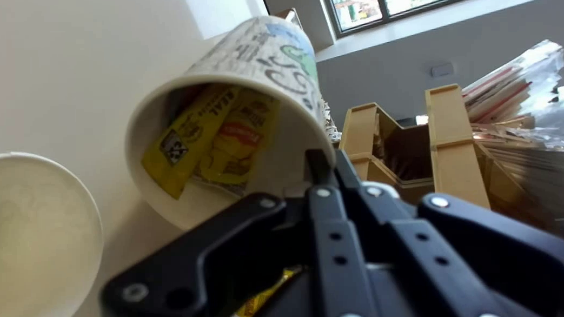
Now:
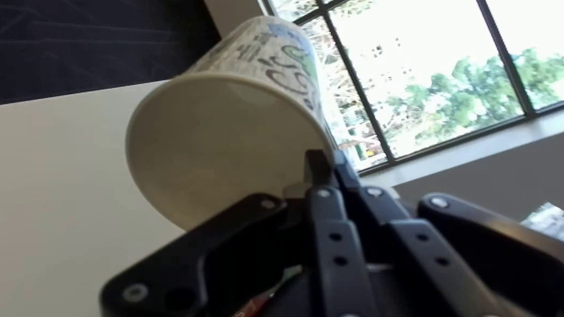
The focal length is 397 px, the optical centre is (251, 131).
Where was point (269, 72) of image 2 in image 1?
moved
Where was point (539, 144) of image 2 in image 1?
[542, 2]
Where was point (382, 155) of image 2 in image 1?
[375, 16]
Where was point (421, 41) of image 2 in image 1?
out of view
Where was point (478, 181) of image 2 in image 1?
[471, 43]
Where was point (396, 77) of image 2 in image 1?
out of view
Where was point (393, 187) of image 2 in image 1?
[385, 49]
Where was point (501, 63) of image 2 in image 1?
out of view
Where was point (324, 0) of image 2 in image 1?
out of view
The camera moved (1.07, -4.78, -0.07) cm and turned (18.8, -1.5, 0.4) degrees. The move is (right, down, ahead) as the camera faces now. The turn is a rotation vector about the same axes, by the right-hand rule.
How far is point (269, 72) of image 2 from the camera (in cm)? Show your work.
Same point in image 1: it moved, so can't triangulate
Estimated depth ≈ 15.4 cm
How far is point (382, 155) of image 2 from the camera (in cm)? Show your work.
Same point in image 1: (375, 16)
Lens distortion: small
Without the rotation = (375, 16) rotated by (-18.8, 1.5, -0.4) degrees = (381, 148)
Disparity in y = 148 - 155 = -7 px, too small to triangulate
Estimated depth ≈ 281.0 cm
